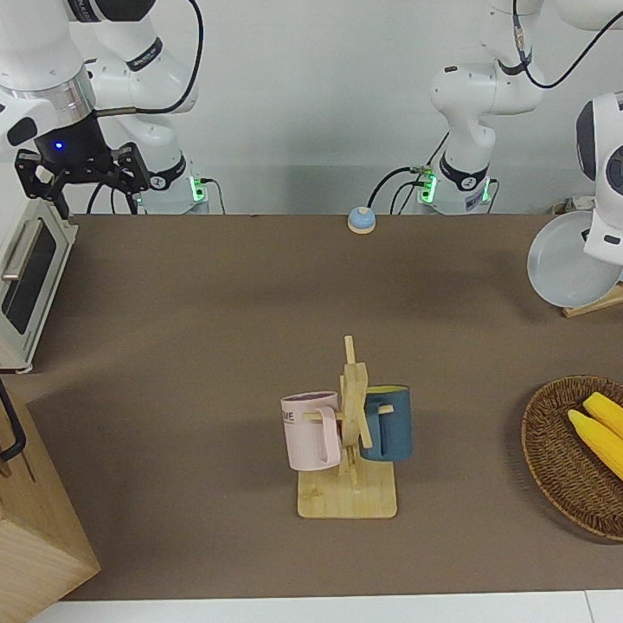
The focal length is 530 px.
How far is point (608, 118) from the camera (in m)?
0.686
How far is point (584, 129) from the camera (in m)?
0.713
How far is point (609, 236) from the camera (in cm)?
77.9
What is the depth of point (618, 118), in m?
0.679
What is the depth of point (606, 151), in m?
0.668
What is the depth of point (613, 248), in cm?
78.0
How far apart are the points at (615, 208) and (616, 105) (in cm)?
13.3
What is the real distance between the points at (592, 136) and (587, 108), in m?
0.042
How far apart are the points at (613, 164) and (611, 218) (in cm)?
11.9
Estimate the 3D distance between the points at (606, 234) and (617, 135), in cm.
16.5
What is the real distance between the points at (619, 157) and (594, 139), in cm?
6.5
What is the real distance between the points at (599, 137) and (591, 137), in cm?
1.2
